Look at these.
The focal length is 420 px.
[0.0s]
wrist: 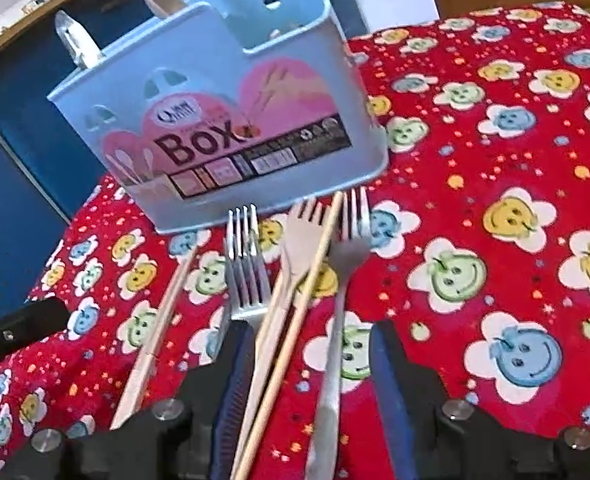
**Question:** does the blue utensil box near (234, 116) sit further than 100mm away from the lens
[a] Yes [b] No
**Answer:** a

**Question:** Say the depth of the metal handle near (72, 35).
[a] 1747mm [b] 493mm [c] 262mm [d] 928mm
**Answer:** c

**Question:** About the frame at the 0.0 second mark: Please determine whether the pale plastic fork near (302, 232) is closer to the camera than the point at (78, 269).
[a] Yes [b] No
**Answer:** a

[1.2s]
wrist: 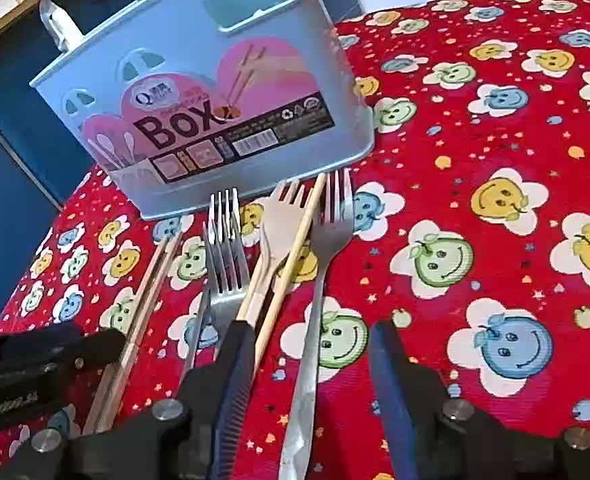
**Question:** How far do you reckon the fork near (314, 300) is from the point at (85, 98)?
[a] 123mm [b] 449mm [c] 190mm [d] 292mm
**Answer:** c

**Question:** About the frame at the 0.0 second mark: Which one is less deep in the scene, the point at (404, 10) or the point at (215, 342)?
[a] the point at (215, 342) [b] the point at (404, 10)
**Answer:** a

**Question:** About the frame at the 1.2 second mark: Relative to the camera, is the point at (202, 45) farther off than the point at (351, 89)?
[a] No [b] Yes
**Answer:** a

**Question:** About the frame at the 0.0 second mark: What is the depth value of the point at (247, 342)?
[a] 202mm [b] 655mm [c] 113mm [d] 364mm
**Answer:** c

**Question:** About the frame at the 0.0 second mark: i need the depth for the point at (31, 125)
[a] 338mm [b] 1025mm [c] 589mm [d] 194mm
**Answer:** c

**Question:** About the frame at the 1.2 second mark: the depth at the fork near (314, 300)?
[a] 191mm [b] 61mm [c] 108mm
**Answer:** a

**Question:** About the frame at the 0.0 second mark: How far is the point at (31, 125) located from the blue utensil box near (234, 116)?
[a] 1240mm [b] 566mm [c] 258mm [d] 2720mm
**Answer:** b

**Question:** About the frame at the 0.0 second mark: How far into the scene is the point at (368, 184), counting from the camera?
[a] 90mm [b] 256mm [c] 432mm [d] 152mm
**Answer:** b

